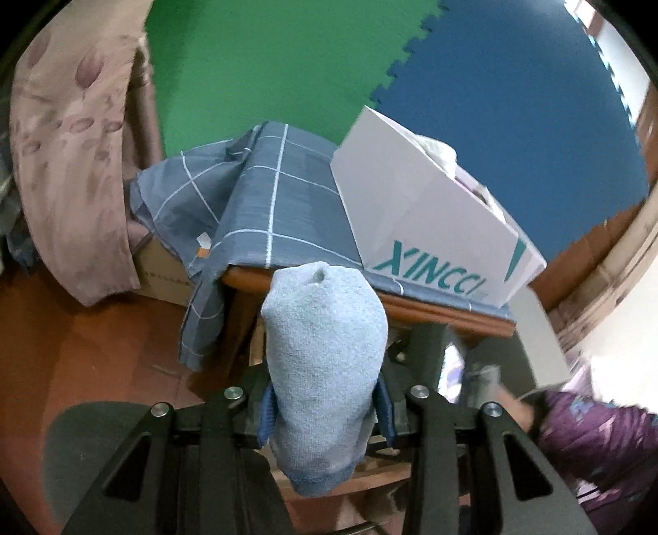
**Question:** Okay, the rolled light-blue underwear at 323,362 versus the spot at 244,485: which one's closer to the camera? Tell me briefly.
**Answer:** Should be the spot at 244,485.

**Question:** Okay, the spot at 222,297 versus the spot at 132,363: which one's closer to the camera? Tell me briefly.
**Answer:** Should be the spot at 222,297.

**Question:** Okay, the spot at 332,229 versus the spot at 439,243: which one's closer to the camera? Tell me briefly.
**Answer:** Should be the spot at 439,243.

